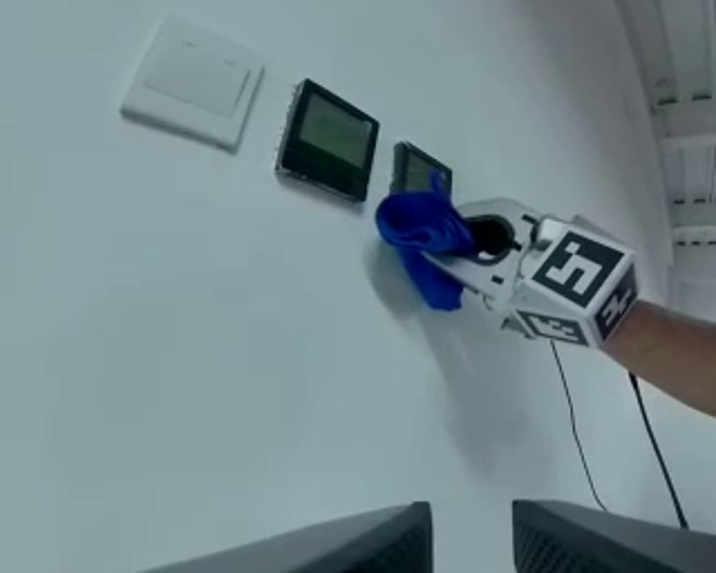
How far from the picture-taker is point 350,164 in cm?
32.0

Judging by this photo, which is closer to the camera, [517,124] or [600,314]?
[600,314]

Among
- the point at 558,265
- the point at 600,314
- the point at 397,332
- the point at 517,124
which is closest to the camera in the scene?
the point at 600,314

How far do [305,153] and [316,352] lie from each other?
0.556ft

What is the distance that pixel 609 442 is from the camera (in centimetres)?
77.0

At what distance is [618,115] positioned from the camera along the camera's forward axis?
109.1 centimetres

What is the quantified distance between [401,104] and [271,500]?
0.420m

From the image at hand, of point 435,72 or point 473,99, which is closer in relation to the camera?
point 435,72

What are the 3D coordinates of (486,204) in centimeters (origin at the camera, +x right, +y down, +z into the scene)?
(12.1, -8.3, 31.2)

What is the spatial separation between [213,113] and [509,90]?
50.2 centimetres

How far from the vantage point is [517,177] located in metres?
0.526

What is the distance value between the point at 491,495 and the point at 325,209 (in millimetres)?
454

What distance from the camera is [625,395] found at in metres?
0.890

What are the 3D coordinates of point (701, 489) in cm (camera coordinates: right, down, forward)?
(295.1, 179.1, 162.8)

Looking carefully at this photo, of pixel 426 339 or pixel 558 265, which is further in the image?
pixel 426 339

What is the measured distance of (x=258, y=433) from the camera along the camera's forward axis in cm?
26.2

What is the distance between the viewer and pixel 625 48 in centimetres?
101.4

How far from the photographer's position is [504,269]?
278 millimetres

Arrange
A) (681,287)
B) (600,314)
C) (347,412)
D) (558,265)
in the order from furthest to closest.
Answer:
(681,287)
(347,412)
(558,265)
(600,314)

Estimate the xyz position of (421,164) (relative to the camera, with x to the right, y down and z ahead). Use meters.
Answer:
(0.067, -0.141, 0.378)

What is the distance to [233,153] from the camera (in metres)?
0.271

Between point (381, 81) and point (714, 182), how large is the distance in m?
3.169

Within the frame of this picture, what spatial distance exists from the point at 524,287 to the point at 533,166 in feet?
1.475
